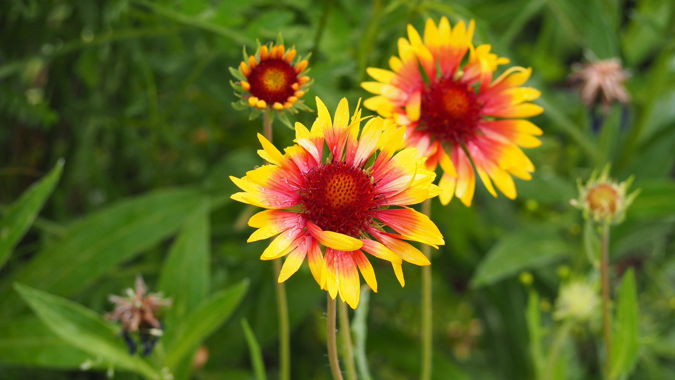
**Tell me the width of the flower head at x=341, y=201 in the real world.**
6.6 centimeters.

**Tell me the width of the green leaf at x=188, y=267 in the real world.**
2.2 centimeters.

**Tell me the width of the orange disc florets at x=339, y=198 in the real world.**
2.6 centimeters.

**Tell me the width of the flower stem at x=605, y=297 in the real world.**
0.2 centimeters.

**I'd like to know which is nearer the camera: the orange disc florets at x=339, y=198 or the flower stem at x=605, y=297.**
The orange disc florets.

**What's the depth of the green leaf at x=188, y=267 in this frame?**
33.2 centimeters.

